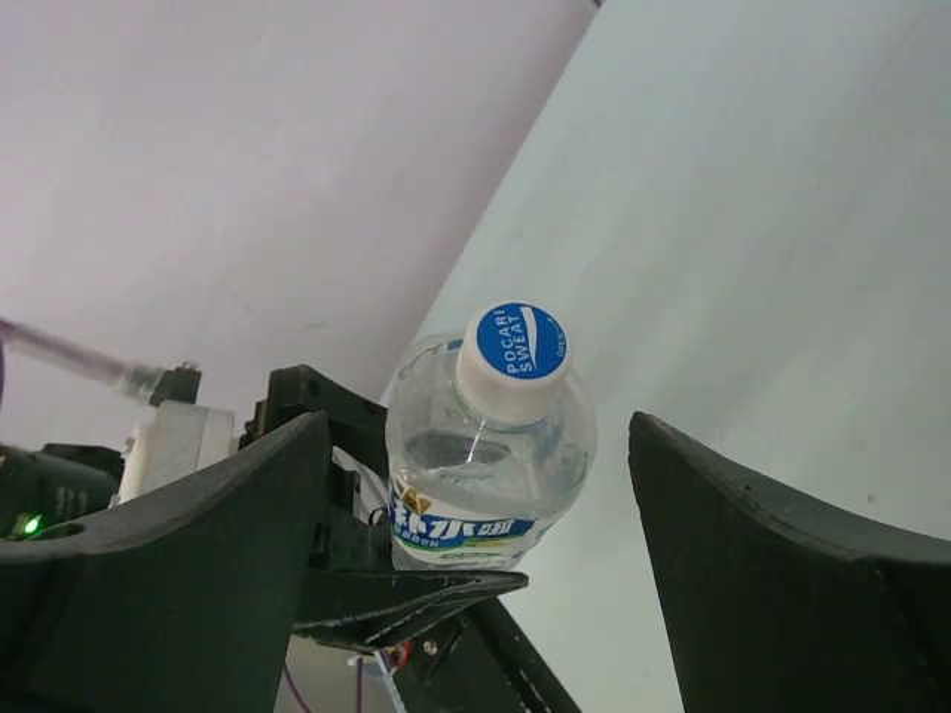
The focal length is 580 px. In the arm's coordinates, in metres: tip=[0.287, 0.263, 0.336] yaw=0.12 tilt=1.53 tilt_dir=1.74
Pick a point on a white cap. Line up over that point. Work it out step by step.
White cap: pixel (513, 364)
Going straight down, the gripper lands at: (878, 610)
Gap right in the picture ≈ 0.007 m (as if seen from straight overhead; perspective puts the point's pixel left of the landing spot)
Gap up in the picture ≈ 0.018 m
Picture right, in the arm's axes = (cos(yaw), sin(yaw)) = (cos(0.12), sin(0.12)) = (0.993, 0.120)
Picture up, in the arm's axes = (-sin(yaw), cos(yaw)) = (-0.120, 0.993)
Move = gap right × picture right + gap up × picture up = 0.007 × (0.993, 0.120) + 0.018 × (-0.120, 0.993) = (0.005, 0.019) m
Target = tip + move = (0.287, 0.263) + (0.005, 0.019) = (0.292, 0.282) m
Length of the move = √(0.005² + 0.019²) = 0.01965 m
Lined up to begin with (within 0.02 m)? 0.01965 < 0.02, so yes
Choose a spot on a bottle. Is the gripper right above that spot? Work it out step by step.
Bottle: pixel (491, 422)
Going straight down, the gripper lands at: (878, 610)
Gap right in the picture ≈ -0.013 m
Gap up in the picture ≈ 0.012 m
Picture right, in the arm's axes = (cos(yaw), sin(yaw)) = (cos(0.12), sin(0.12)) = (0.993, 0.120)
Picture up, in the arm's axes = (-sin(yaw), cos(yaw)) = (-0.120, 0.993)
Move = gap right × picture right + gap up × picture up = -0.013 × (0.993, 0.120) + 0.012 × (-0.120, 0.993) = (-0.014, 0.010) m
Target = tip + move = (0.287, 0.263) + (-0.014, 0.010) = (0.273, 0.273) m
Length of the move = √((-0.014)² + 0.010²) = 0.017 m
Lined up (within 0.02 m)? 0.017 < 0.02, so yes
